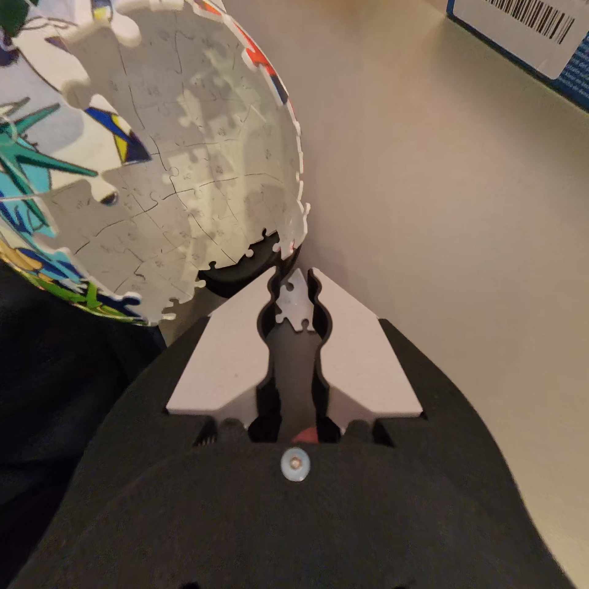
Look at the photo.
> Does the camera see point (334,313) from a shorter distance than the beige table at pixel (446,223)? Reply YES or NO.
YES.
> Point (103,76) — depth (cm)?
6.4 centimetres.
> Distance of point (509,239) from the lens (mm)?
126 millimetres.
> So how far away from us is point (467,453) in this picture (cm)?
5.5 centimetres.
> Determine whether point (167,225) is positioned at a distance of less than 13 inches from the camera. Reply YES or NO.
YES.
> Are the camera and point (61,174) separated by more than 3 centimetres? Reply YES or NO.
YES.
